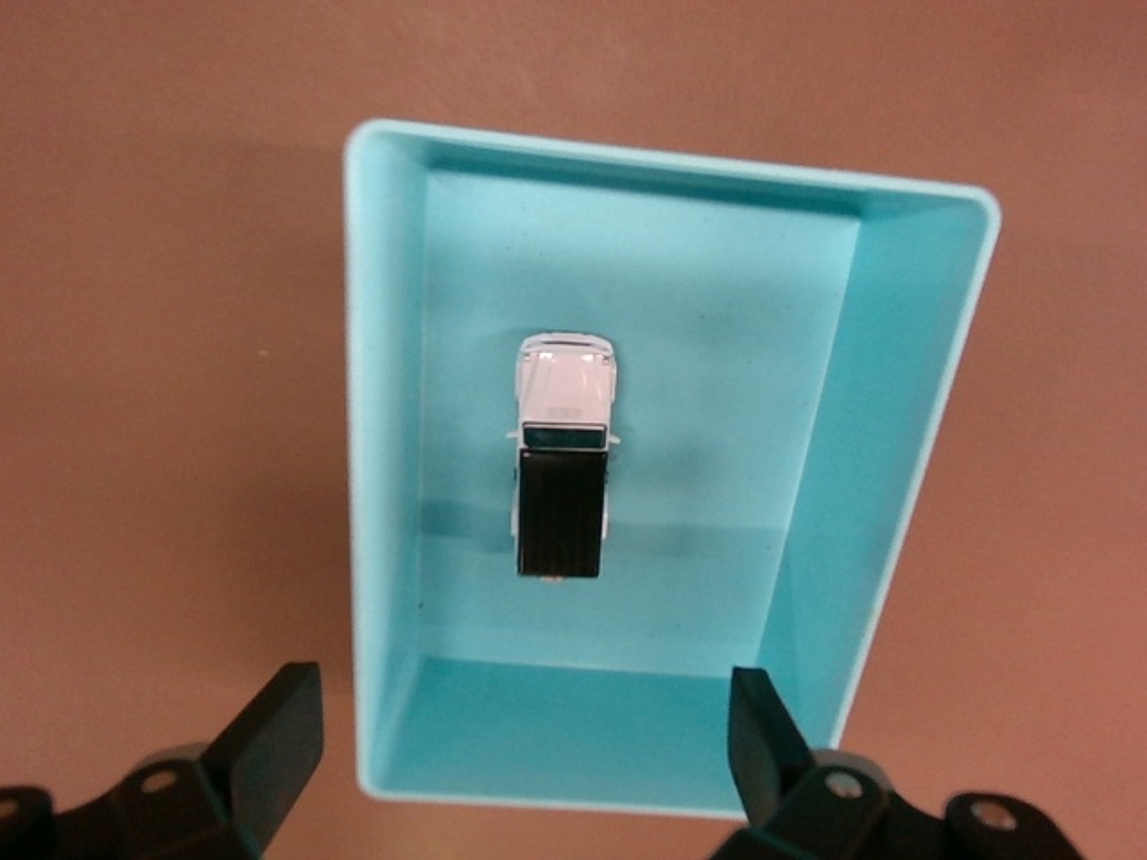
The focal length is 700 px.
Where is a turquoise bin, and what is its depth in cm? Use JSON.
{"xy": [782, 309], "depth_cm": 36.6}
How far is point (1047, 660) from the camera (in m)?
0.458
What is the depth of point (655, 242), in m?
0.351
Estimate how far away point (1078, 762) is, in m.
0.491
